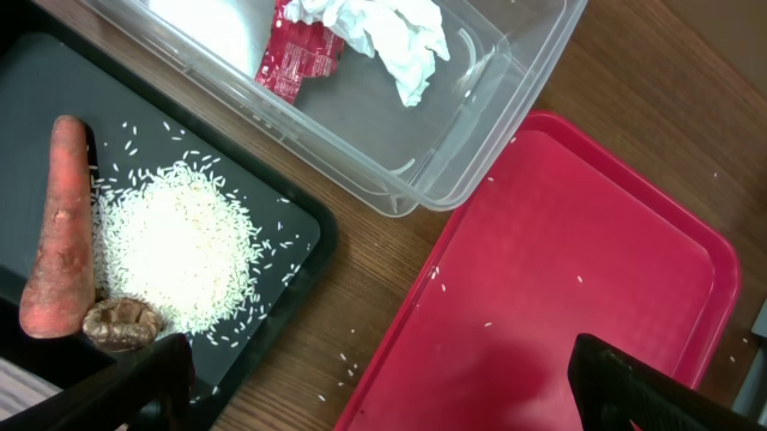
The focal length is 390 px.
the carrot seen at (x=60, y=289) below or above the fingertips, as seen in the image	above
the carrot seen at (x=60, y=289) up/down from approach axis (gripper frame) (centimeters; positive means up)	-7
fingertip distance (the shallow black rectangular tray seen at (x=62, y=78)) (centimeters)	31
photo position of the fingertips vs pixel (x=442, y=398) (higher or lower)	higher
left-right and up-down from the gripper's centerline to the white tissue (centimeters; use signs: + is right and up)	[+1, +7]
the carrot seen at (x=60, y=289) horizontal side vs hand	left
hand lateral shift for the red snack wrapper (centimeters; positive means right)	-6
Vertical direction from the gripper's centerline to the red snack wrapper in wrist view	up
